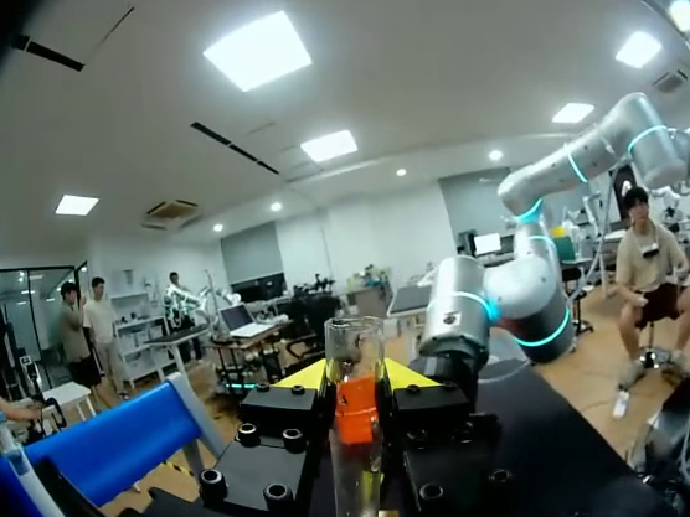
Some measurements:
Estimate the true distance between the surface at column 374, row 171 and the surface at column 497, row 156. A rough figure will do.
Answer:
2.4 metres
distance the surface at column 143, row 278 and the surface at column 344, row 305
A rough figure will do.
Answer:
3.7 metres
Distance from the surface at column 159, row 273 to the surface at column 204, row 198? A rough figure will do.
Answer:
1.9 metres
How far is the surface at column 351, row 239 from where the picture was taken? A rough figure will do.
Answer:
5.3 metres
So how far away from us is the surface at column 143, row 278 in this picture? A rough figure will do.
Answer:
3.7 metres
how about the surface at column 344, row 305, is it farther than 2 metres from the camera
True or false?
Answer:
true
